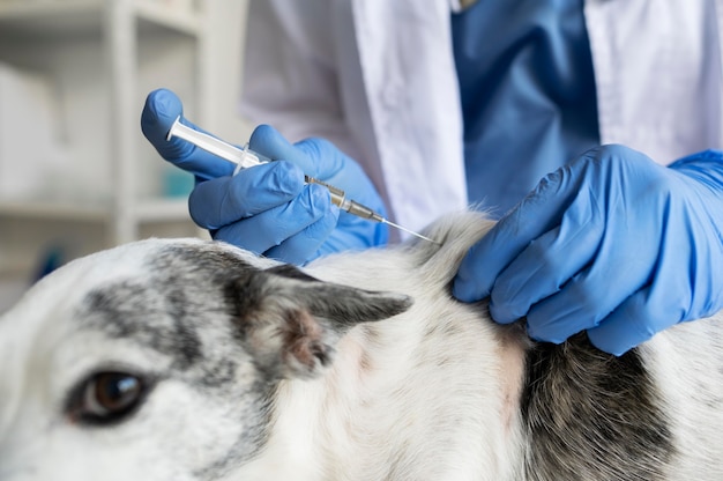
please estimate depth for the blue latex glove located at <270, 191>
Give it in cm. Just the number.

49.4

